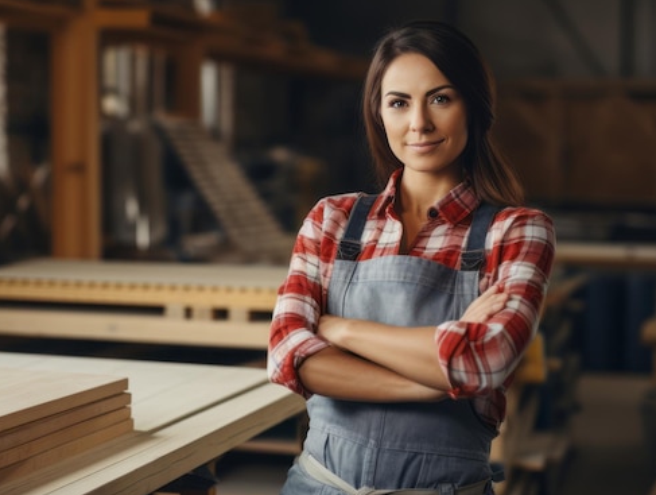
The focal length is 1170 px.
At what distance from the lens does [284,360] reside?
8.40 feet

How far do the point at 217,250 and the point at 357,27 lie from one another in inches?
358

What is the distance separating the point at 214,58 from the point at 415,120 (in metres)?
8.95

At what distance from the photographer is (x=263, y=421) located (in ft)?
10.5

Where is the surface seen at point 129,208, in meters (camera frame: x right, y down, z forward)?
(-1.57, -0.31, 9.22)

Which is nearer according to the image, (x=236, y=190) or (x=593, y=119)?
(x=236, y=190)

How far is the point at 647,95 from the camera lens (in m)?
16.1

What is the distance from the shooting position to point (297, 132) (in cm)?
1755

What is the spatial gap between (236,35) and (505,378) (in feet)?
25.9

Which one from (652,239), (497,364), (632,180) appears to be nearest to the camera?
(497,364)

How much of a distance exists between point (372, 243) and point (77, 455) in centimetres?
82

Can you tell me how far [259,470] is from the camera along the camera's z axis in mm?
5497

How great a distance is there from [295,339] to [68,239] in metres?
5.12

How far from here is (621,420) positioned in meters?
9.55

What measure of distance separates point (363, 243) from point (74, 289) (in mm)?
2998

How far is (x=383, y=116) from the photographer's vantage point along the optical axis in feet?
8.77

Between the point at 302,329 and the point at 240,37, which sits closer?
the point at 302,329

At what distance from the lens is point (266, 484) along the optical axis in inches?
207

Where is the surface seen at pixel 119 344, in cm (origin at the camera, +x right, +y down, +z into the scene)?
(-103, 48, 576)

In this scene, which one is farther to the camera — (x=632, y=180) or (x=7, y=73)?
(x=632, y=180)

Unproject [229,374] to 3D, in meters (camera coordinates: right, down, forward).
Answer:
(-0.31, 0.40, 3.66)

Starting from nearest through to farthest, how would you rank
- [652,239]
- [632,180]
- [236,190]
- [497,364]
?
[497,364]
[236,190]
[652,239]
[632,180]

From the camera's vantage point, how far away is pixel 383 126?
2834mm
